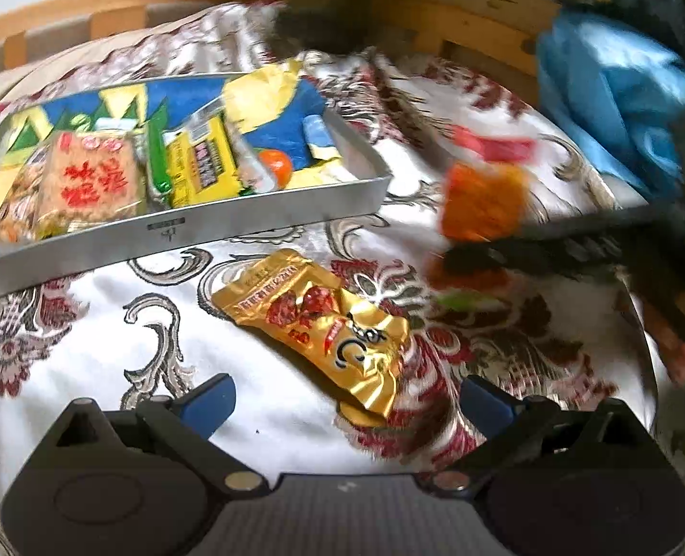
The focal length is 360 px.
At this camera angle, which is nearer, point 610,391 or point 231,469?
point 231,469

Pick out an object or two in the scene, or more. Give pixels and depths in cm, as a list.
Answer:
- yellow pack (204, 163): 22.5 cm
- green stick pack (156, 161): 22.2 cm
- metal tray (259, 214): 22.4 cm
- small orange (276, 166): 26.1 cm
- rice cracker pack (89, 180): 19.4 cm
- gold snack packet (326, 328): 17.1 cm

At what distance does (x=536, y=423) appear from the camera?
0.249ft

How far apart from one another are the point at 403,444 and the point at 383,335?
0.056 m

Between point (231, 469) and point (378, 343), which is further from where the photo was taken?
point (378, 343)

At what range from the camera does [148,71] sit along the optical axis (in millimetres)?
402

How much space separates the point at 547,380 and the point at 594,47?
1.072ft

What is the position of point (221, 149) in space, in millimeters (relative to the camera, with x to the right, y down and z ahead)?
(-85, -92, 229)

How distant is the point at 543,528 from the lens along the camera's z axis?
0.128ft

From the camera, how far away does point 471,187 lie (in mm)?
191

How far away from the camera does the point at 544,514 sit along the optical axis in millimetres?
42

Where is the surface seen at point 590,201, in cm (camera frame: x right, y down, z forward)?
(22.0, -7.1, 25.6)

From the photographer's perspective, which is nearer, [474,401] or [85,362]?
[474,401]

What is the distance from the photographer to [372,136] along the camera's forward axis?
1.091 ft

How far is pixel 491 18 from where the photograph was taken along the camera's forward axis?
0.360 m

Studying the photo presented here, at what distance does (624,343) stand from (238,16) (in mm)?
642

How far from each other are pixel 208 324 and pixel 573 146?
34.4 cm

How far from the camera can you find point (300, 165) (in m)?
0.308
